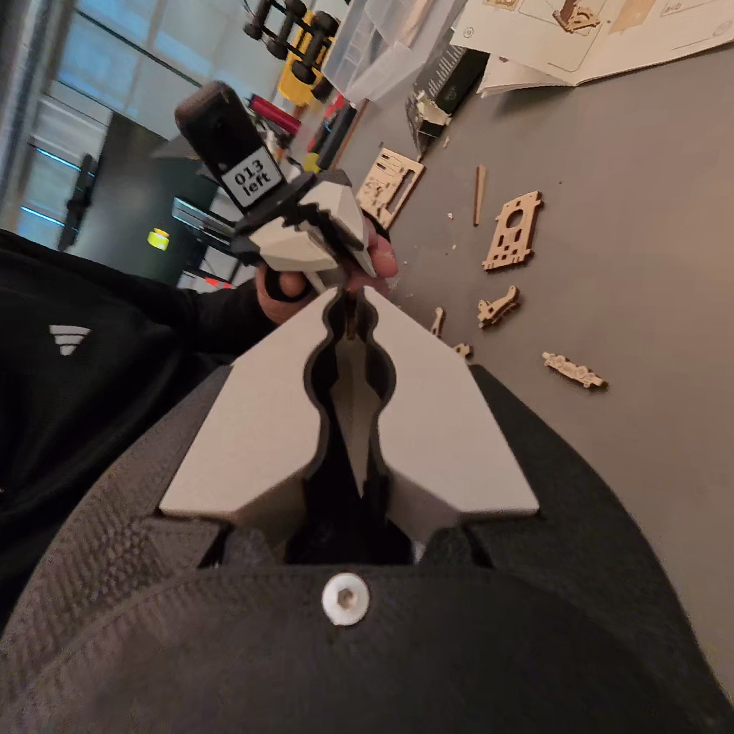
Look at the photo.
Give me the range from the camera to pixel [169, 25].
363.5 cm

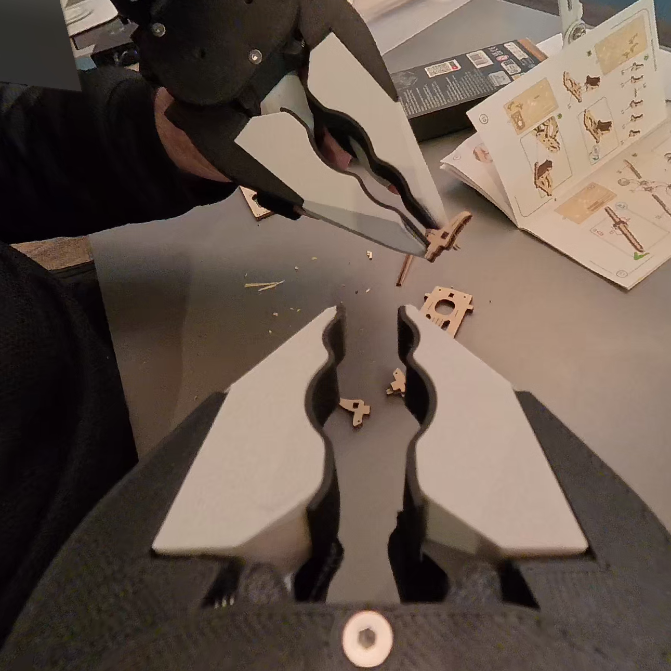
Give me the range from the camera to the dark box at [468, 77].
38.6 cm

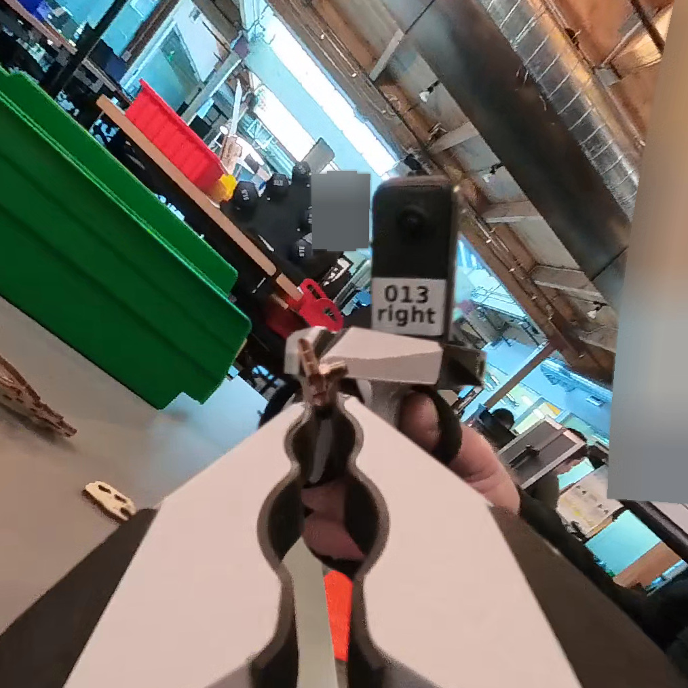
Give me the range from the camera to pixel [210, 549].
8.0 cm

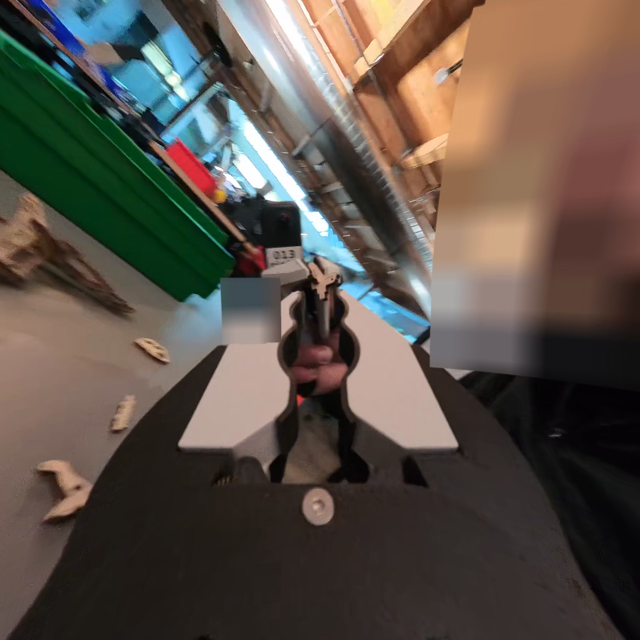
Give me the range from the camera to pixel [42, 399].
14.9 cm

